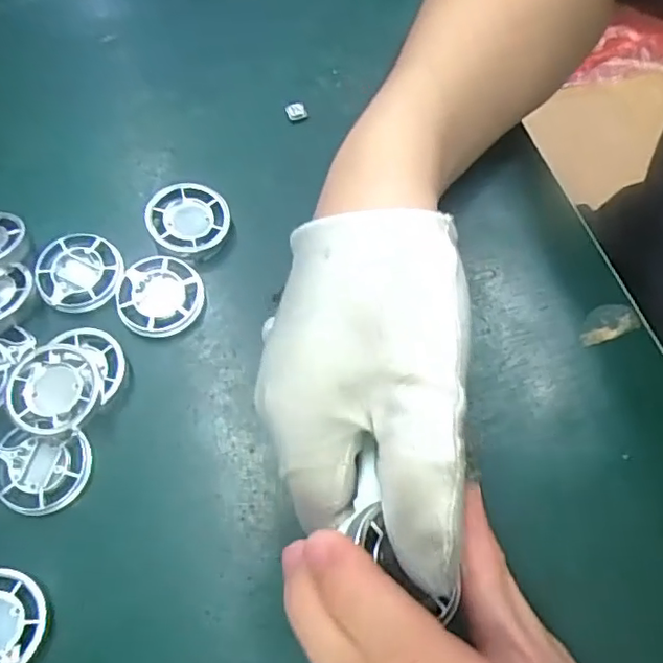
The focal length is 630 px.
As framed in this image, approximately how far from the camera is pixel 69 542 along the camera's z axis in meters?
0.26

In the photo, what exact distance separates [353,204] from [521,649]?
0.15 meters

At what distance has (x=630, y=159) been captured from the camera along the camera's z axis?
897mm

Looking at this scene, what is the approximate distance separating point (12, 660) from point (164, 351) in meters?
0.13

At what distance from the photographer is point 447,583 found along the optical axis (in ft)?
0.57

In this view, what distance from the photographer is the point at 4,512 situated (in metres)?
0.26

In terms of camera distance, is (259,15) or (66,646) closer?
(66,646)

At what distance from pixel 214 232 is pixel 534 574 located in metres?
0.21

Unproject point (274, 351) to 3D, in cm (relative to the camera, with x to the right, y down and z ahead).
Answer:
(-1.9, 0.7, 20.9)

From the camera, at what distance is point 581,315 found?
301 mm

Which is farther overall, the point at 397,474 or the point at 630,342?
the point at 630,342

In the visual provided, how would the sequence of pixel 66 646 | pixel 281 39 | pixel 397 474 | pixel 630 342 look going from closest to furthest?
pixel 397 474 → pixel 66 646 → pixel 630 342 → pixel 281 39

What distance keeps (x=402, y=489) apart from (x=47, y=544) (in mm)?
162

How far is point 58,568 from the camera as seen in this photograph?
26.0cm

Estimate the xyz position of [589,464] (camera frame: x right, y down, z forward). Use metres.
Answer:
(0.114, 0.059, 0.279)

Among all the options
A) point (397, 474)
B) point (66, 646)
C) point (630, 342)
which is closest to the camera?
point (397, 474)

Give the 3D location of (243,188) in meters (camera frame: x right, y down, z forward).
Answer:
(-0.046, -0.074, 0.326)

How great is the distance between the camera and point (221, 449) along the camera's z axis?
28.2 cm

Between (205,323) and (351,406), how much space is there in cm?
12.5

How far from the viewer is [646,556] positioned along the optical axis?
26.3 cm

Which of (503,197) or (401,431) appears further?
(503,197)

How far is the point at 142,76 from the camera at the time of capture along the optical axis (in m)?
0.35

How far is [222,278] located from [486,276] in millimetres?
129
